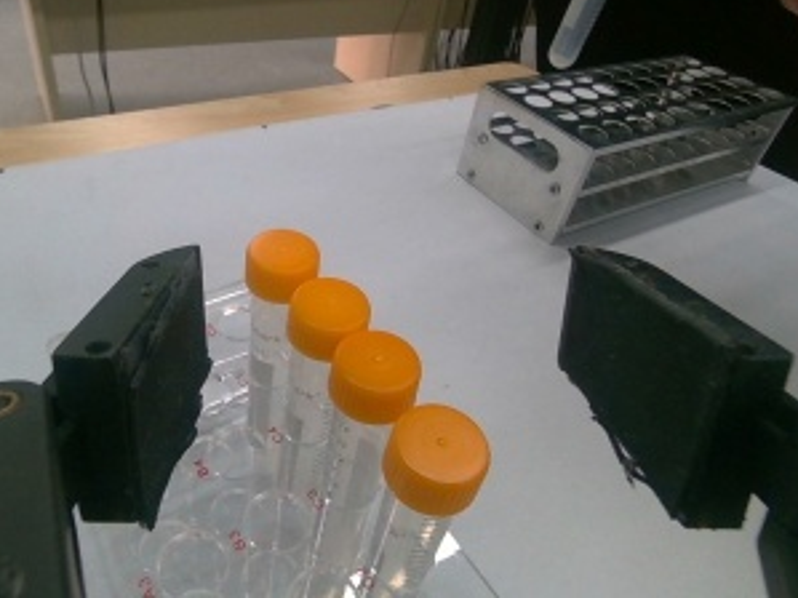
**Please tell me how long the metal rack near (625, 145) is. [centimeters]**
26 cm, roughly.

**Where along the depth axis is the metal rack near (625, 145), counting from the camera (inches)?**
Around 14 in.

